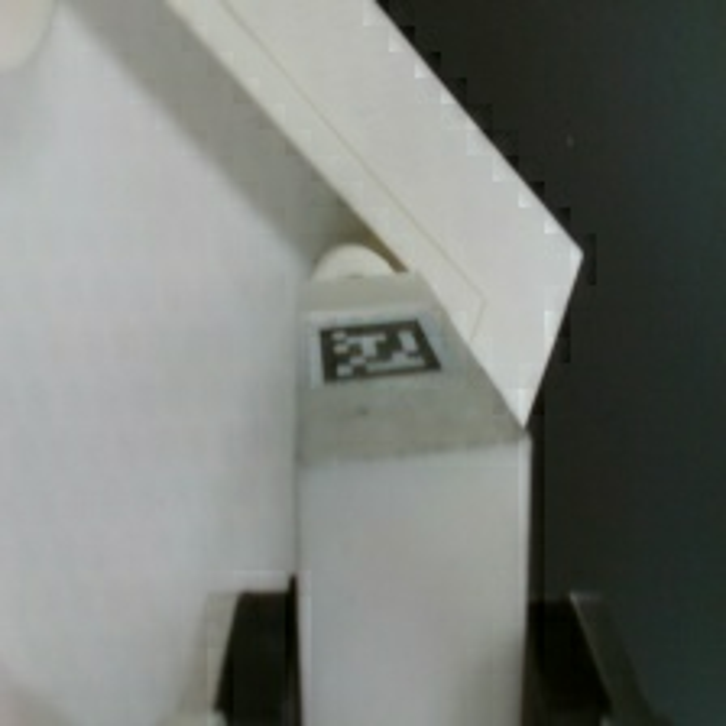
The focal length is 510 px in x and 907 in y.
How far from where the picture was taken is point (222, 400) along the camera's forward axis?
157mm

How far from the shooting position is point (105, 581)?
0.518 ft

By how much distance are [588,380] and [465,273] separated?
64 mm

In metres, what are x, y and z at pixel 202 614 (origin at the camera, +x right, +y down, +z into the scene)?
(-0.052, 0.046, 0.162)

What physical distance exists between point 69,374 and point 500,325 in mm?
125

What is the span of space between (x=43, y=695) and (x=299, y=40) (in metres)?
0.137

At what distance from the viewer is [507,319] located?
140 mm

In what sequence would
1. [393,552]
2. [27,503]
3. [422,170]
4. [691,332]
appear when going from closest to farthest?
1. [393,552]
2. [422,170]
3. [27,503]
4. [691,332]

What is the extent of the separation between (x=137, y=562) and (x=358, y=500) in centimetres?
12.0

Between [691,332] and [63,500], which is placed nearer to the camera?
[63,500]

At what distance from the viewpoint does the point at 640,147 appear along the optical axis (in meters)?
0.169

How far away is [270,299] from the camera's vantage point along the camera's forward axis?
0.512ft

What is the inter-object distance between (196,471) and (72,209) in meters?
0.055

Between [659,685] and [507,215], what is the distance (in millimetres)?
123

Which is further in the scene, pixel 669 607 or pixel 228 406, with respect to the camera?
pixel 669 607

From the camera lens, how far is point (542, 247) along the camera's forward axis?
139 millimetres

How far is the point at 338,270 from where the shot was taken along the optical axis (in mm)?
148

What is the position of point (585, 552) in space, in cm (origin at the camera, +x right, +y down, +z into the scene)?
(7.6, 3.8, 17.9)

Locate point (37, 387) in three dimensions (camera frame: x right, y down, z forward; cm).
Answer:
(-9.7, 0.5, 15.1)

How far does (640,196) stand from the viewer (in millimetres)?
170

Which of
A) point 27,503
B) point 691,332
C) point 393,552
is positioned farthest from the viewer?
point 691,332

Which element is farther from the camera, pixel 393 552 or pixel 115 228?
pixel 115 228

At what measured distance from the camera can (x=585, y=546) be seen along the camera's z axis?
0.179m
